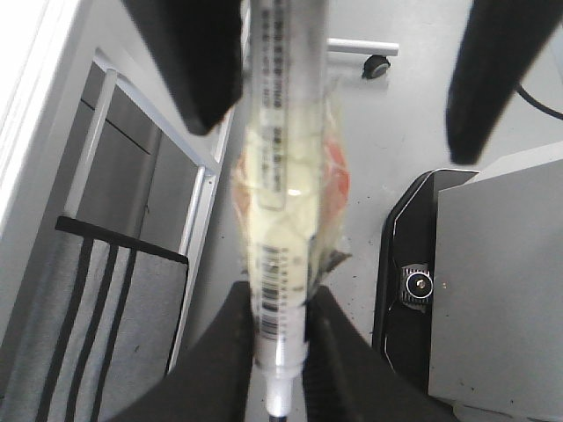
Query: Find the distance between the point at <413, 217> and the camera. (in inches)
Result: 36 inches
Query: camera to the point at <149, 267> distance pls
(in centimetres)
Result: 49 centimetres
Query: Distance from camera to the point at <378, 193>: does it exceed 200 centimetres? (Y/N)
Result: N
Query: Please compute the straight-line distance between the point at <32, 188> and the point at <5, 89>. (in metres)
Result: 0.06 metres
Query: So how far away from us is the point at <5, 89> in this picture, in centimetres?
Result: 25 centimetres
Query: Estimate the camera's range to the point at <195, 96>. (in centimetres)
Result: 8 centimetres
